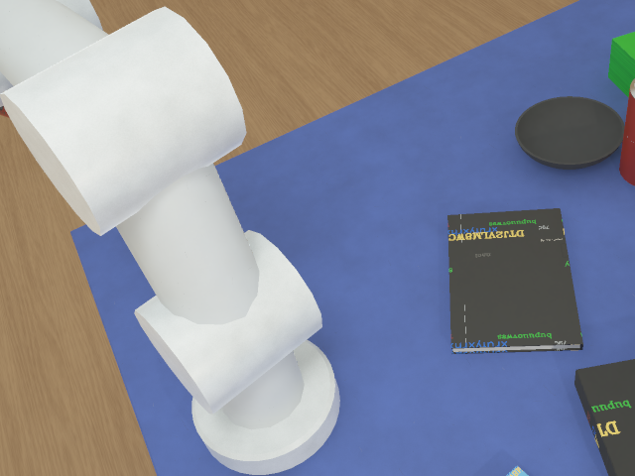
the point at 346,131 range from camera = 39 inches
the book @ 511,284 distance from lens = 30 inches
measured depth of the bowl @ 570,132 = 36 inches
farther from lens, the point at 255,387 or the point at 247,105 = the point at 247,105
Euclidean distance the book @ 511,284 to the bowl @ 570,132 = 10 inches
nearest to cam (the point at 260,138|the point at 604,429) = the point at 604,429
